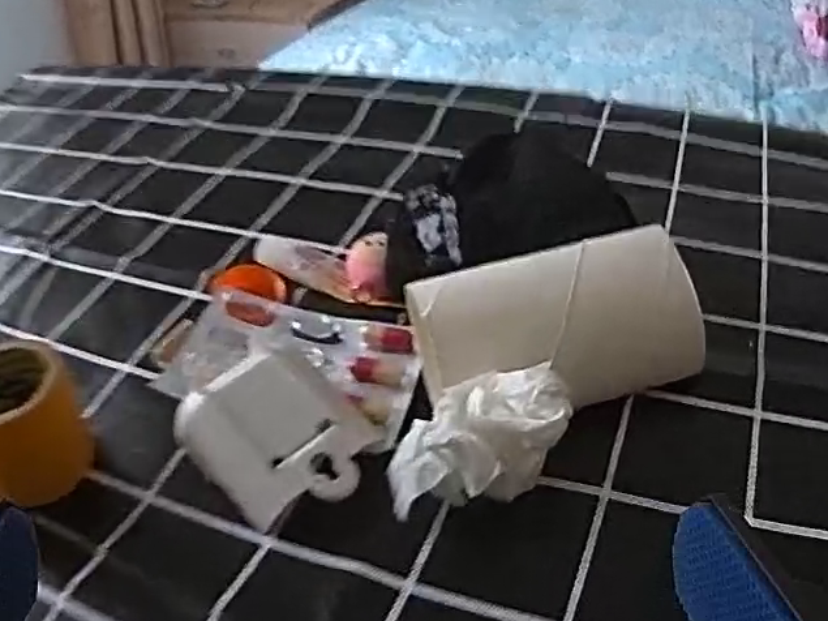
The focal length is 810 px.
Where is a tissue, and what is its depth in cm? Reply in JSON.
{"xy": [484, 435], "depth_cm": 22.3}
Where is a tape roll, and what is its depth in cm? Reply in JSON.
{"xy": [17, 422], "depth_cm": 23.1}
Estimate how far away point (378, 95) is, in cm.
47.5
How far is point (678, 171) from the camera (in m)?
0.380
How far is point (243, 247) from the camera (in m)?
0.362
